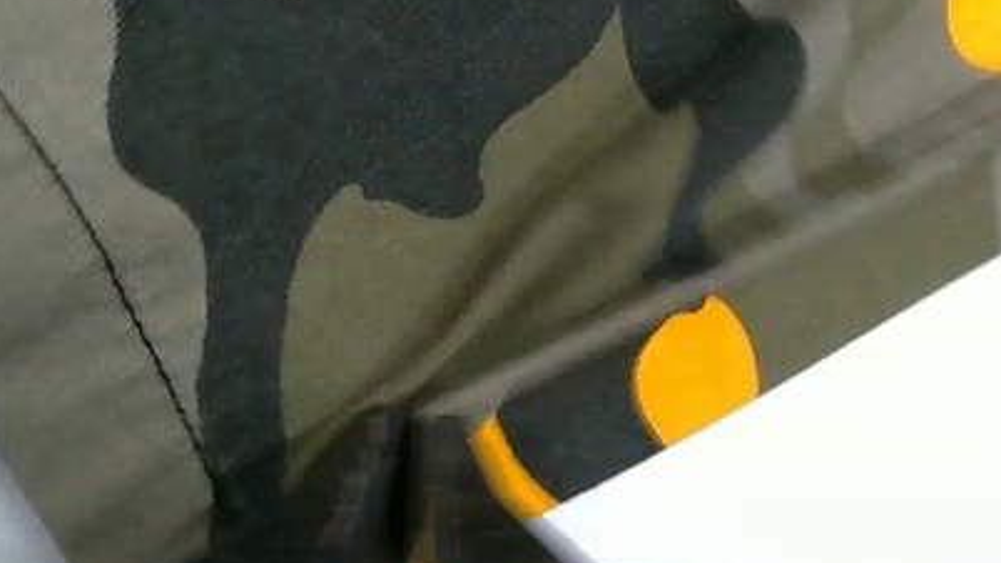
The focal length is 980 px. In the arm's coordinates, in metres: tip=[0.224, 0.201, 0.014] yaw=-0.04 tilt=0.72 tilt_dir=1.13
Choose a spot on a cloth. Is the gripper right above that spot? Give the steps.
Cloth: pixel (250, 83)
Where the gripper would land: (409, 438)
Offset right in the picture ~ -0.022 m
Offset up in the picture ~ 0.052 m
Picture right, in the arm's axes = (cos(yaw), sin(yaw)) = (cos(-0.04), sin(-0.04)) = (0.999, -0.040)
Picture up, in the arm's axes = (-sin(yaw), cos(yaw)) = (0.040, 0.999)
Move = offset right * picture right + offset up * picture up = -0.022 * (0.999, -0.040) + 0.052 * (0.040, 0.999) = (-0.020, 0.053) m
Goal = tip + move = (0.224, 0.201) + (-0.020, 0.053) = (0.204, 0.254) m
Distance to move = sqrt((-0.020)**2 + 0.053**2) = 0.057 m
Lined up (within 0.02 m)? 0.057 >= 0.02, so no
